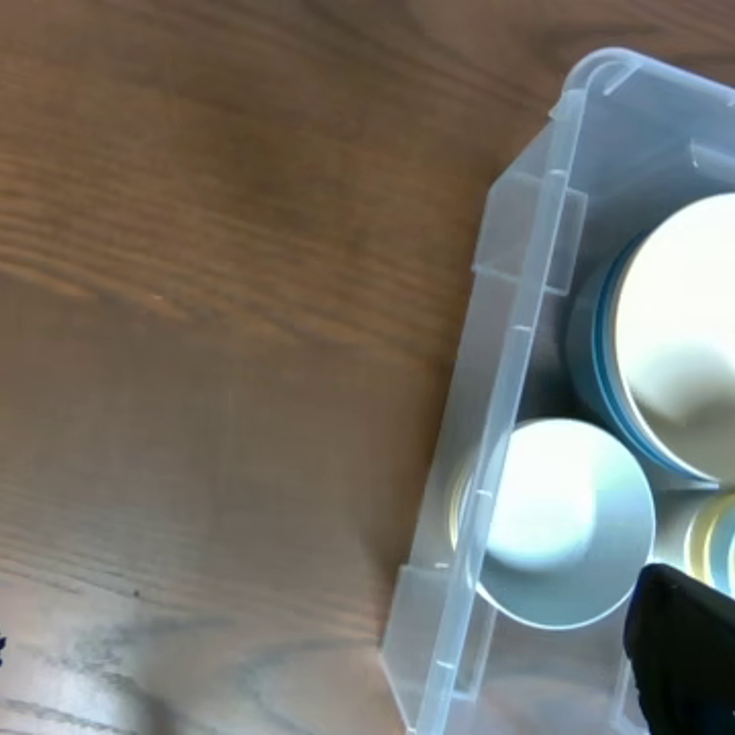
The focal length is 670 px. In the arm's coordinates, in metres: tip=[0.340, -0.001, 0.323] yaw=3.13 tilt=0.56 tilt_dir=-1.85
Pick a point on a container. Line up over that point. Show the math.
Container: at (654, 141)
Going straight down, the gripper lands at: (207, 462)
Error right in the picture ≈ 0.256 m
Error up in the picture ≈ 0.195 m
Picture right, in the arm's axes = (cos(yaw), sin(yaw)) = (cos(3.13), sin(3.13)) = (-1.000, 0.012)
Picture up, in the arm's axes = (-sin(yaw), cos(yaw)) = (-0.012, -1.000)
Move = error right × picture right + error up × picture up = 0.256 × (-1.000, 0.012) + 0.195 × (-0.012, -1.000) = (-0.258, -0.192) m
Target = tip + move = (0.340, -0.001) + (-0.258, -0.192) = (0.082, -0.193) m
Distance to move = √((-0.258)² + (-0.192)²) = 0.322 m
Lined up before the move (within 0.02 m)? 0.322 ≥ 0.02, so no
